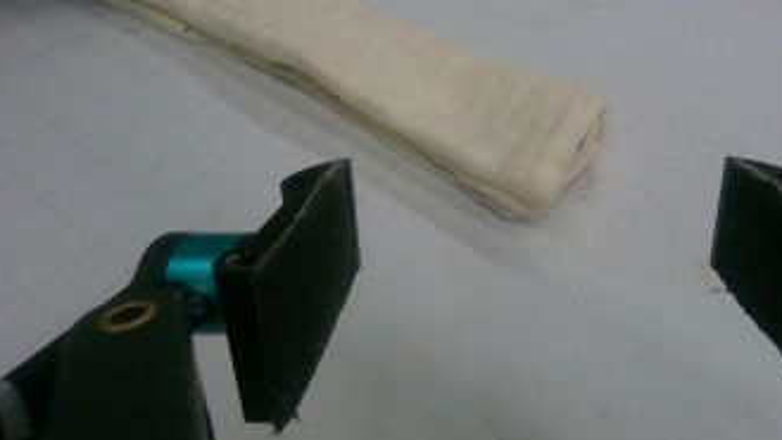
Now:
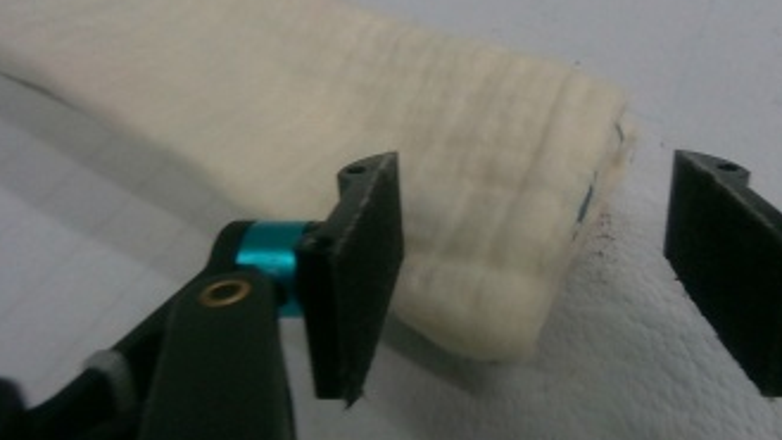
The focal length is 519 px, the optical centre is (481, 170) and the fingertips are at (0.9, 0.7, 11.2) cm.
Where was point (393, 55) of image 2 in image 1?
[480, 73]
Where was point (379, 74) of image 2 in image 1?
[471, 82]
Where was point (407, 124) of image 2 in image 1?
[486, 106]
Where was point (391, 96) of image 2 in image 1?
[478, 92]
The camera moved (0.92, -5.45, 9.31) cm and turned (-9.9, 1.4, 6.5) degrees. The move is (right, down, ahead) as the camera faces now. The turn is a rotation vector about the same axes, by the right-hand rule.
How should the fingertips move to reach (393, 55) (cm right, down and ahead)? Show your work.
Same point in image 1: (480, 73)
Lens distortion: small
Corrected for the turn = (480, 73) rotated by (9.9, -1.4, -6.5) degrees = (450, -22)
Shift in y = -22 - 55 = -77 px
Pixels from centre = -22 - 170 = -192 px
Depth = (focal length × move down - pixels from centre × move ahead) / shift = (519 × (-5.45) - (-192) × 9.31) / (-77) = (-2828.55 - (-1787.52)) / (-77) = -1041.03 / (-77) = 13.5 cm
Right of the camera = (x - centre x) × depth / focal length = (393 - 481) × 13.5 / 519 = -2.3 cm
Down from the camera = (y - centre y) × depth / focal length = (55 - 170) × 13.5 / 519 = -3.0 cm
Offset = (right, down, depth) - fingertips = (-2.3, -3.0, 13.5) - (0.9, 0.7, 11.2) = (-3.2, -3.7, 2.3) cm
Between the fingers? no
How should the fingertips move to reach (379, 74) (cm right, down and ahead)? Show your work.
Same point in image 1: (471, 82)
Lens distortion: small
Corrected for the turn = (471, 82) rotated by (9.9, -1.4, -6.5) degrees = (442, -11)
Shift in y = -11 - 74 = -85 px
Pixels from centre = -11 - 170 = -181 px
Depth = (focal length × move down - pixels from centre × move ahead) / shift = (519 × (-5.45) - (-181) × 9.31) / (-85) = (-2828.55 - (-1685.11)) / (-85) = -1143.44 / (-85) = 13.5 cm
Right of the camera = (x - centre x) × depth / focal length = (379 - 481) × 13.5 / 519 = -2.7 cm
Down from the camera = (y - centre y) × depth / focal length = (74 - 170) × 13.5 / 519 = -2.5 cm
Offset = (right, down, depth) - fingertips = (-2.7, -2.5, 13.5) - (0.9, 0.7, 11.2) = (-3.6, -3.2, 2.3) cm
Between the fingers? no
